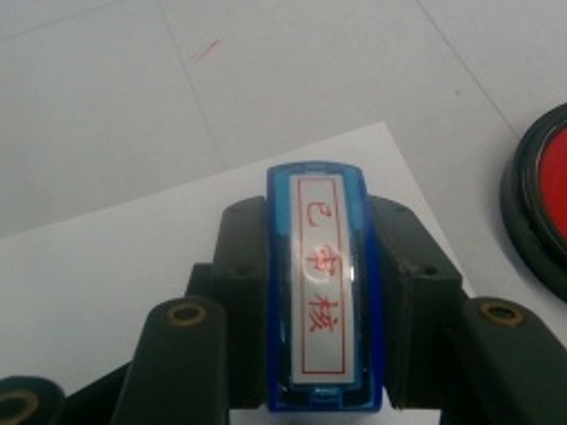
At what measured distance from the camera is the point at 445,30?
17.8 centimetres

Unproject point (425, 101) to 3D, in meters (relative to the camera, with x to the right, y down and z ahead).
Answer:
(0.048, -0.038, 0.165)

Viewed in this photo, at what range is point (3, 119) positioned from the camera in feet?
0.560

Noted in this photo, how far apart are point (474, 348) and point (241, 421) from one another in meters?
0.080

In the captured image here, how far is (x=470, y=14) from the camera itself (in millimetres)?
181

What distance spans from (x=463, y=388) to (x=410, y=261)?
0.064 feet

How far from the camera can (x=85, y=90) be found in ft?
0.572

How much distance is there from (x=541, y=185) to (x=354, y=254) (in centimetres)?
7.9

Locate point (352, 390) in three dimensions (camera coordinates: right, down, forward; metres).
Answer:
(0.011, 0.030, 0.081)

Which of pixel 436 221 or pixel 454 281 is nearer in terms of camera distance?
pixel 454 281

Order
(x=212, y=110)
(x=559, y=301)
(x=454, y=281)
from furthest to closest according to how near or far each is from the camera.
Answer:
(x=212, y=110) → (x=559, y=301) → (x=454, y=281)

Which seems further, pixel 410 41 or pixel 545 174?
pixel 410 41

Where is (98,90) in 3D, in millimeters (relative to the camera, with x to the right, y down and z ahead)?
(-67, -45, 174)

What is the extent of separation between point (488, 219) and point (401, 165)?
3.0 cm

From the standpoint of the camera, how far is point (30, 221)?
152mm

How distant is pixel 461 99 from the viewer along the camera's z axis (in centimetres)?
16.5

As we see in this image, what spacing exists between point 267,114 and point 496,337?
0.119 meters

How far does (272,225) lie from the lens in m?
0.088

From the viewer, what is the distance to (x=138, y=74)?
176 mm

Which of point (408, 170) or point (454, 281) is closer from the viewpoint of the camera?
point (454, 281)

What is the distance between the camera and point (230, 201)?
5.98 inches

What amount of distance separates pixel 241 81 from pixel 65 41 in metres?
0.074

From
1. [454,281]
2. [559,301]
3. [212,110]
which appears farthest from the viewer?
[212,110]
